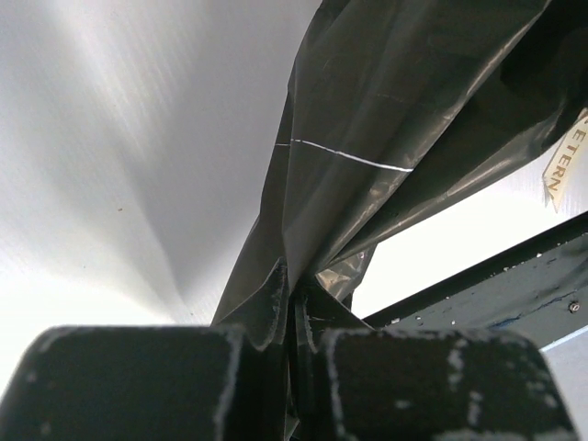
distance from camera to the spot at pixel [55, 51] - 149 mm
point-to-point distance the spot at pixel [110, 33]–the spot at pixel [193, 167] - 68 mm
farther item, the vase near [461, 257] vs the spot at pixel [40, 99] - not found
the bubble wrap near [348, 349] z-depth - no bubble wrap in this image
